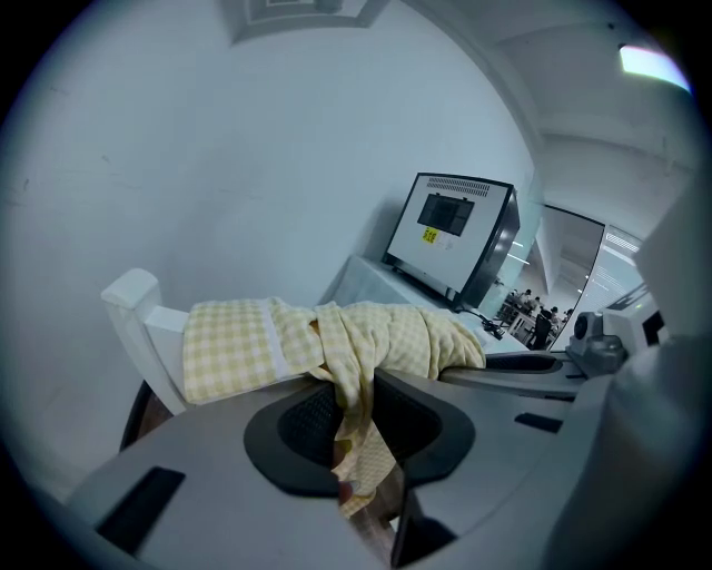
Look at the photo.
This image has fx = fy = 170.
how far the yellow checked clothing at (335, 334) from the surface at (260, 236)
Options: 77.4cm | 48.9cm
77.4cm
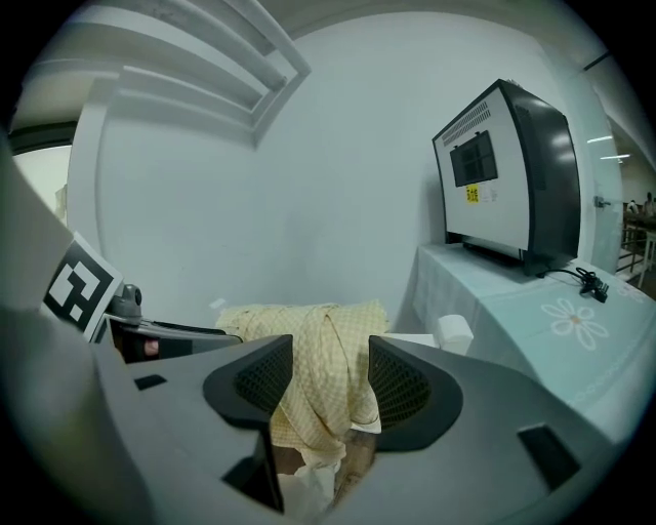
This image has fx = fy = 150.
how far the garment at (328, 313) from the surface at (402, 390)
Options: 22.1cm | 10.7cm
10.7cm
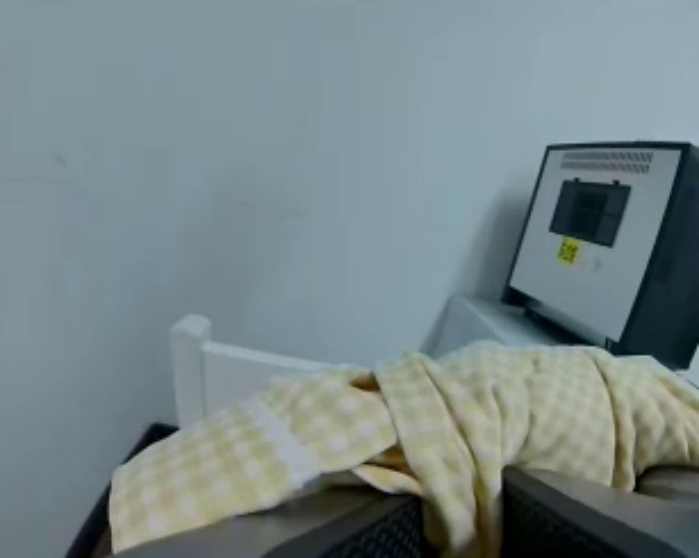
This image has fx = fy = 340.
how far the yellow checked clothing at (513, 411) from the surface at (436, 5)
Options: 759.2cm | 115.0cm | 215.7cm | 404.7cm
115.0cm
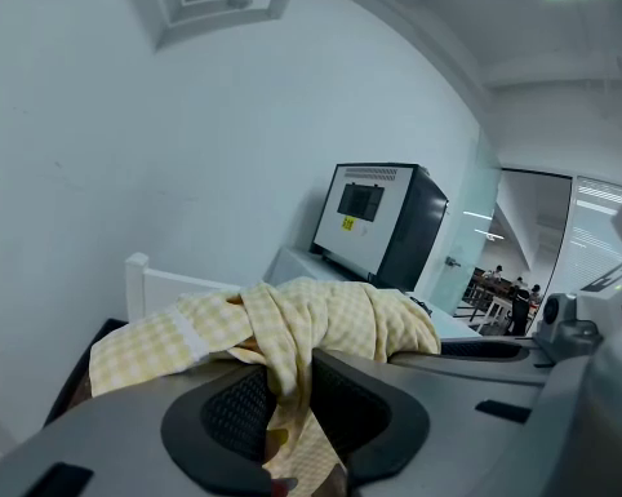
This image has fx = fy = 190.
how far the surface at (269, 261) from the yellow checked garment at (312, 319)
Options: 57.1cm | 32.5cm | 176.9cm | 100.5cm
100.5cm
